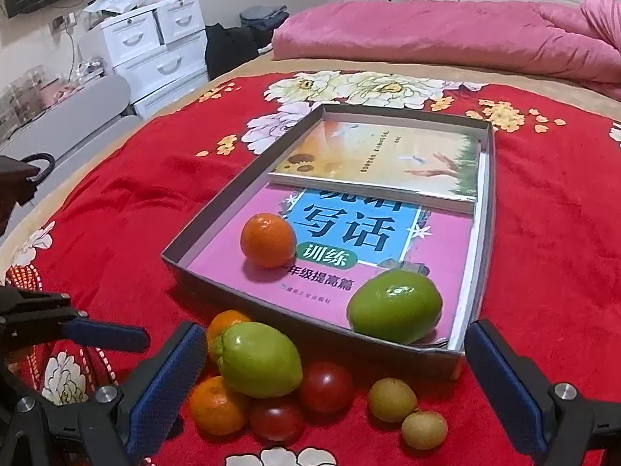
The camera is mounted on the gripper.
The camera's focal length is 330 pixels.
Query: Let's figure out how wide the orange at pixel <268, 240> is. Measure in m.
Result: roughly 0.041 meters
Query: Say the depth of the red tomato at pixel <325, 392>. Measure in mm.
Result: It's about 161 millimeters away.
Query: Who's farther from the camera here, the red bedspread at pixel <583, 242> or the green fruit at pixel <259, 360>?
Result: Farther: the red bedspread
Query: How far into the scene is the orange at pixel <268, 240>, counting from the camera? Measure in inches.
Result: It's about 9.0 inches away.
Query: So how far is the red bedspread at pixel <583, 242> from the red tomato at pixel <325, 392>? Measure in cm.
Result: They're about 23.4 centimeters apart.
